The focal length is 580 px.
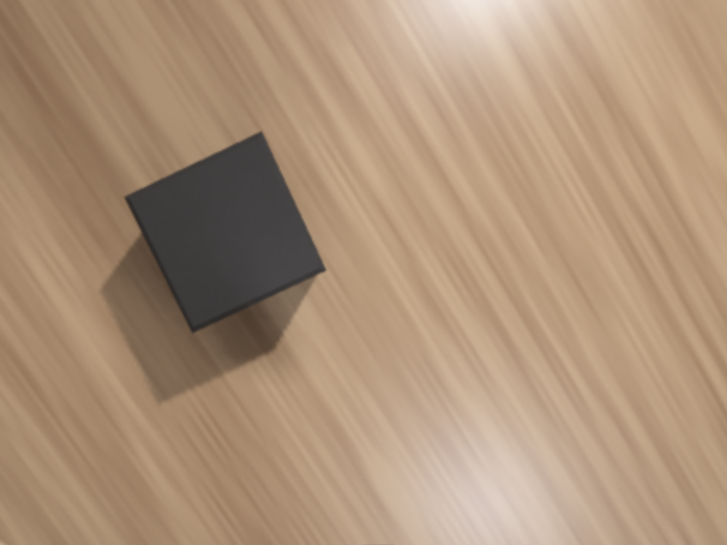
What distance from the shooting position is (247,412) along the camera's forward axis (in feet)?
0.55

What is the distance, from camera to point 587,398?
177 mm

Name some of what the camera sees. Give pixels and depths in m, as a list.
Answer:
- cube (225,232): 0.130 m

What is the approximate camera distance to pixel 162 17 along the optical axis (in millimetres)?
160

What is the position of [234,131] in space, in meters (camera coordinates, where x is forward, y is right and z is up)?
(0.163, -0.037, 0.039)

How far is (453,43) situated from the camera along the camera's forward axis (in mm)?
168

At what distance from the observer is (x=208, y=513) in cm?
16.7

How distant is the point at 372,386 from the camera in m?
0.17

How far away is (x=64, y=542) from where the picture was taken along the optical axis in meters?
0.16

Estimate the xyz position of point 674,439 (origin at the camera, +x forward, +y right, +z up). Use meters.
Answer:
(0.180, 0.093, -0.051)

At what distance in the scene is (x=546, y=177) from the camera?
0.565ft
